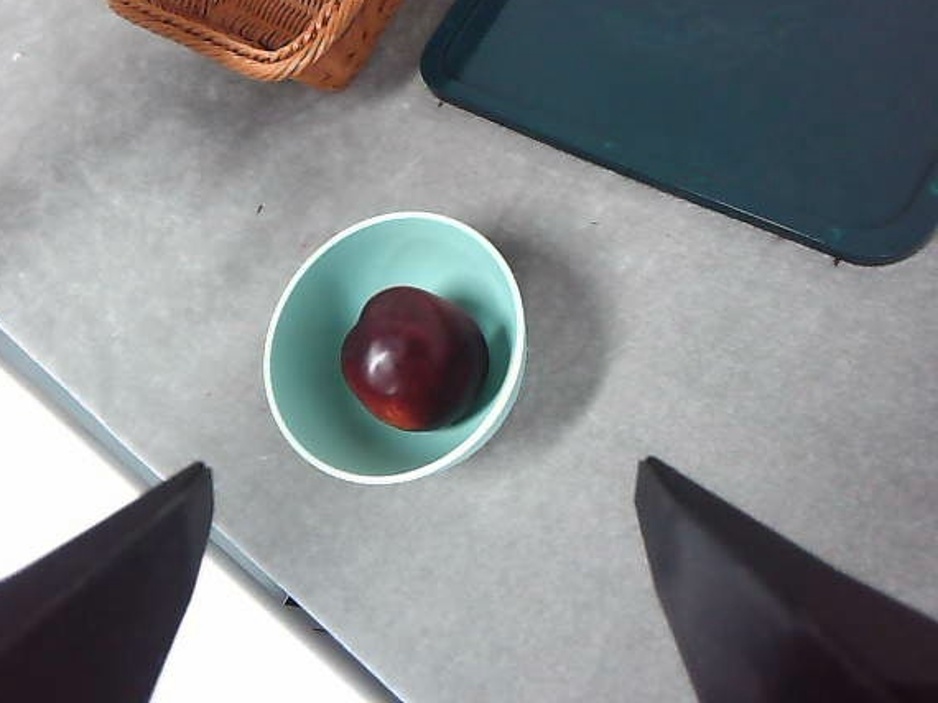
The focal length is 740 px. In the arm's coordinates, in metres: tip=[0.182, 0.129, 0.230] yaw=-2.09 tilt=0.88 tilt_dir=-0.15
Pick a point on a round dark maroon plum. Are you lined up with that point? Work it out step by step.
Round dark maroon plum: pixel (412, 359)
Spot straight below the gripper: (631, 585)
Gap right in the picture: about -0.068 m
Gap up in the picture: about 0.081 m
Picture right, in the arm's axes = (cos(yaw), sin(yaw)) = (cos(-2.09), sin(-2.09)) = (-0.496, -0.868)
Picture up, in the arm's axes = (-sin(yaw), cos(yaw)) = (0.868, -0.496)
Move = gap right * picture right + gap up * picture up = -0.068 * (-0.496, -0.868) + 0.081 * (0.868, -0.496) = (0.104, 0.019) m
New position = tip + move = (0.182, 0.129) + (0.104, 0.019) = (0.286, 0.148) m
Length of the move = sqrt(0.104^2 + 0.019^2) = 0.106 m
Lined up (within 0.02 m)? 0.106 >= 0.02, so no
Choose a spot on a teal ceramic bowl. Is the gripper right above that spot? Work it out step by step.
Teal ceramic bowl: pixel (316, 409)
Spot straight below the gripper: (631, 585)
Gap right in the picture: about -0.125 m
Gap up in the picture: about 0.073 m
Picture right, in the arm's axes = (cos(yaw), sin(yaw)) = (cos(-2.09), sin(-2.09)) = (-0.496, -0.868)
Picture up, in the arm's axes = (-sin(yaw), cos(yaw)) = (0.868, -0.496)
Move = gap right * picture right + gap up * picture up = -0.125 * (-0.496, -0.868) + 0.073 * (0.868, -0.496) = (0.125, 0.072) m
New position = tip + move = (0.182, 0.129) + (0.125, 0.072) = (0.307, 0.201) m
Length of the move = sqrt(0.125^2 + 0.072^2) = 0.144 m
Lined up (within 0.02 m)? 0.144 >= 0.02, so no
